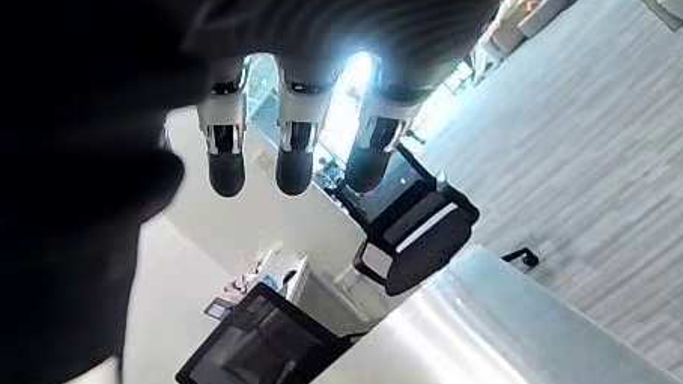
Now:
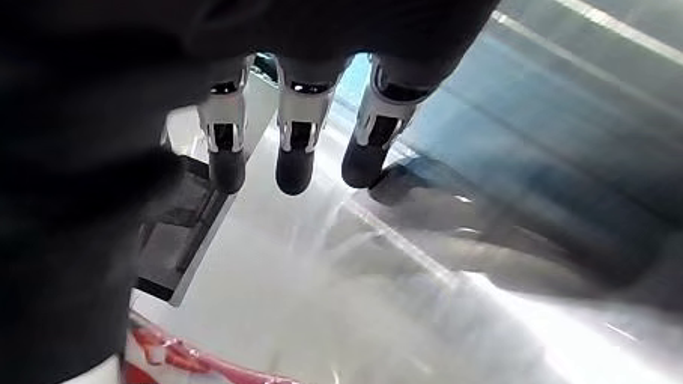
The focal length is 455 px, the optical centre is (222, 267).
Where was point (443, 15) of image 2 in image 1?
on the gripper
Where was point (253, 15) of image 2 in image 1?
on the gripper
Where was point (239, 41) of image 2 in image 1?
on the gripper
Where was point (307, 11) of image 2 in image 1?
on the gripper
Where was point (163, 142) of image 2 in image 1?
on the gripper
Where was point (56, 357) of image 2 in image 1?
on the gripper
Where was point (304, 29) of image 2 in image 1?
on the gripper
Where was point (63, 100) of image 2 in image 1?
on the gripper
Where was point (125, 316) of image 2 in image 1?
on the gripper
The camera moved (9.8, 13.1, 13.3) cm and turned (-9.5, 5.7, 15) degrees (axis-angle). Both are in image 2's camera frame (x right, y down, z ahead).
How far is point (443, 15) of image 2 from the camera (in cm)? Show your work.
Same point in image 1: it moves with the camera, so can't triangulate
Depth ≈ 7.2 cm
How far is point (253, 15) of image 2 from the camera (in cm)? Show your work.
Same point in image 1: it moves with the camera, so can't triangulate
Depth ≈ 6.4 cm
